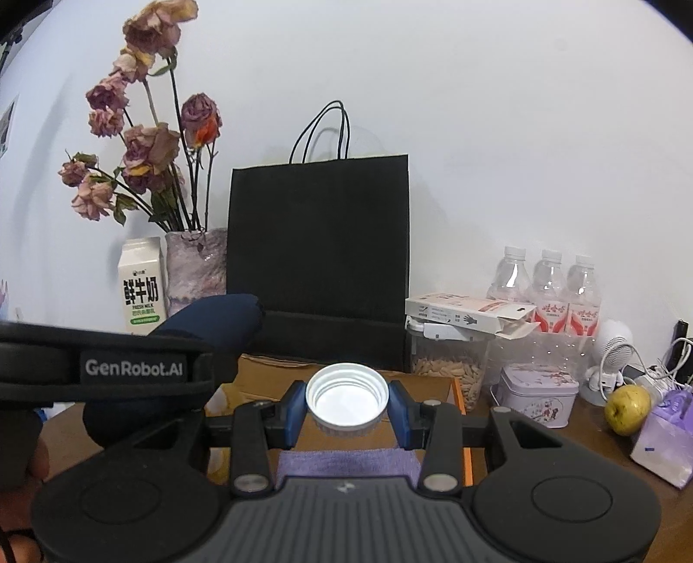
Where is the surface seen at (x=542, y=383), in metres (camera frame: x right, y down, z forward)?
(0.243, 0.089, 0.343)

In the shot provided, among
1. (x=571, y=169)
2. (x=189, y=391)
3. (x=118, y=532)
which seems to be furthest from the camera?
(x=571, y=169)

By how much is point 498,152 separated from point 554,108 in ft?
0.466

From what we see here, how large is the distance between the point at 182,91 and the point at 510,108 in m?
0.625

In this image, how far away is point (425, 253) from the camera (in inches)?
18.45

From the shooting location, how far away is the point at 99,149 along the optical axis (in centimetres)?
56.6

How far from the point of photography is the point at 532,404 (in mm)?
340

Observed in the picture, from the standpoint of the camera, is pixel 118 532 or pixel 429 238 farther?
pixel 429 238

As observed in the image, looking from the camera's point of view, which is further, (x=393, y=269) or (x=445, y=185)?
(x=445, y=185)

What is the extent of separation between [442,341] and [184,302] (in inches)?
14.32

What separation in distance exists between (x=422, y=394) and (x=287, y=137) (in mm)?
442

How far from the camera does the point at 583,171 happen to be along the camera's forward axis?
14.65 inches

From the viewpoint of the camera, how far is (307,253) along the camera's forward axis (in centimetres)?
39.4

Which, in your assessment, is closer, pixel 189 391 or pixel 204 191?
pixel 189 391

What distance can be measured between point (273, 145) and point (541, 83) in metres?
0.466

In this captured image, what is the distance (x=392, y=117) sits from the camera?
1.405 ft

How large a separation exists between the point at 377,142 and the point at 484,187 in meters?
0.176

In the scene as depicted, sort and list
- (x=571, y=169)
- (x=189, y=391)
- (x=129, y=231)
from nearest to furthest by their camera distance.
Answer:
(x=189, y=391) < (x=571, y=169) < (x=129, y=231)

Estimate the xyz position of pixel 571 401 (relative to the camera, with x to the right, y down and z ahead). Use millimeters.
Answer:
(291, 115, 332)

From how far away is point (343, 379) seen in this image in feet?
0.445

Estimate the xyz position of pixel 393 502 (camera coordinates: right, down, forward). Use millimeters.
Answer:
(8, 35, 51)

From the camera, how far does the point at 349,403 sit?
0.418 ft

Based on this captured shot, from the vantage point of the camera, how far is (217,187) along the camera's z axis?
519 mm
